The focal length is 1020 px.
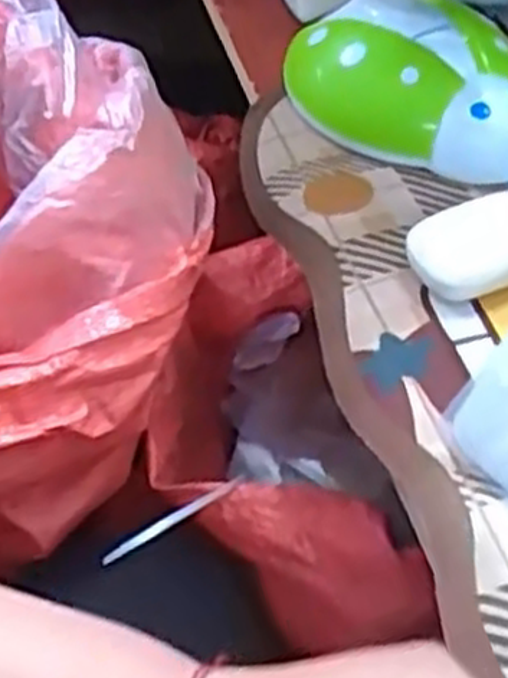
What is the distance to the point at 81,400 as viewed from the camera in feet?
1.706

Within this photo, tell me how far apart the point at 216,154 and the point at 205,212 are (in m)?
0.347

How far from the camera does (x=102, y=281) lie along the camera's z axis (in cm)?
52.6

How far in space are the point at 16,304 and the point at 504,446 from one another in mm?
249

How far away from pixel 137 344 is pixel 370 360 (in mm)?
123

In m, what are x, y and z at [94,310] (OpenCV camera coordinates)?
(-0.080, -0.015, 0.524)

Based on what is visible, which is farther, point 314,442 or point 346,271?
point 314,442

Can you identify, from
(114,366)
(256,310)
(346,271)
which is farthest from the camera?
(256,310)

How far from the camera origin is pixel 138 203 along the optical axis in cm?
53.9

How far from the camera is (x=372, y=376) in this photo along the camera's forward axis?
0.543m

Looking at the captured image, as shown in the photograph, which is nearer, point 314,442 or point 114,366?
point 114,366

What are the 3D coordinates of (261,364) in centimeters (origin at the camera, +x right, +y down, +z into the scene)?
(0.6, 1.7, 73.1)

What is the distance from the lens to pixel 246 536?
1.992 feet

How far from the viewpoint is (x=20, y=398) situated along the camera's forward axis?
50.5cm

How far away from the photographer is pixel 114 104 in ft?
1.790

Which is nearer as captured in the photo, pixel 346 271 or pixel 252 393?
pixel 346 271

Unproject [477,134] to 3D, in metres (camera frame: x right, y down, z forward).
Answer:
(0.140, -0.128, 0.620)

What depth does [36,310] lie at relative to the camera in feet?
1.717

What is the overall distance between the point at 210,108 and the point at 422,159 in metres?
0.444

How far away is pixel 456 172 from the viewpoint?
0.628 metres

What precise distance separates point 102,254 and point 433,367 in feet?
0.597

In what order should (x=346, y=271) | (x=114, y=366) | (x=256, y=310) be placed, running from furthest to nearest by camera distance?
1. (x=256, y=310)
2. (x=346, y=271)
3. (x=114, y=366)

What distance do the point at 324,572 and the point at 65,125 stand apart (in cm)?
28.8
